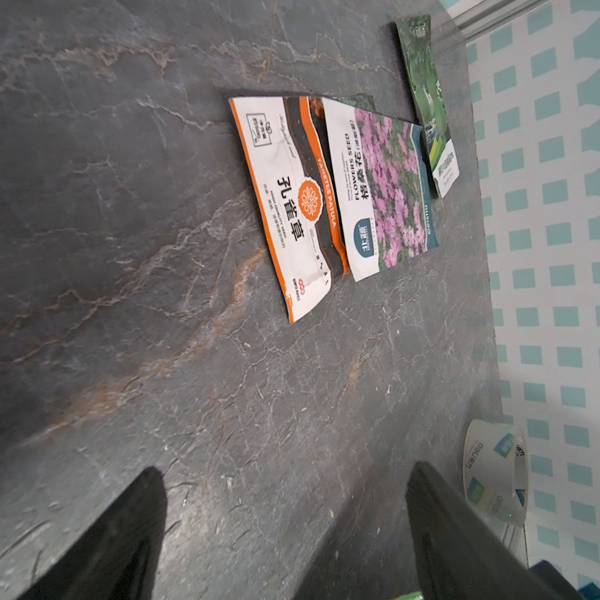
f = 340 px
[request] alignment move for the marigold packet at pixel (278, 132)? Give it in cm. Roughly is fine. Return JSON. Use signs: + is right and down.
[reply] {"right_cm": 0, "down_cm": -8}
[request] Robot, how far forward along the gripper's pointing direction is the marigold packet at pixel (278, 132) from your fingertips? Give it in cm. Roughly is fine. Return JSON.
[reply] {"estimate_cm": 14}
